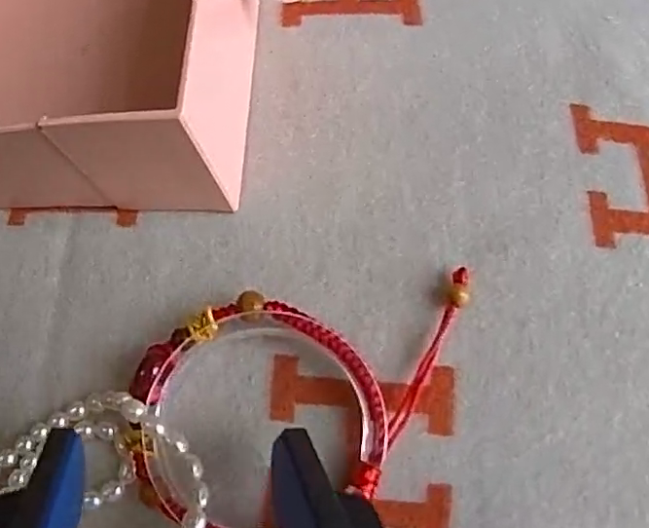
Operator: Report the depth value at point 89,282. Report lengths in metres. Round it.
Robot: 0.16 metres
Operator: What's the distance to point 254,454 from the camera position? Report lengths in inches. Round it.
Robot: 6 inches
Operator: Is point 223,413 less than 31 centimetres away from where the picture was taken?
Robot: Yep
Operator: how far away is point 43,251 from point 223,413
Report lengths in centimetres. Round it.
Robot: 7 centimetres
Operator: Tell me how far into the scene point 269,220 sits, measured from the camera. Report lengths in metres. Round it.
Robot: 0.16 metres
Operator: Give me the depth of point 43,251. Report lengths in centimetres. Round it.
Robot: 16 centimetres
